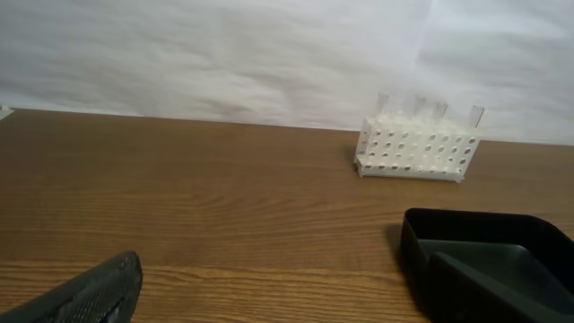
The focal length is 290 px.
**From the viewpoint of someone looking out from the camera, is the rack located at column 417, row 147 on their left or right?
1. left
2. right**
2

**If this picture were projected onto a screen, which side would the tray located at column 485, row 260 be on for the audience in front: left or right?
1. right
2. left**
1

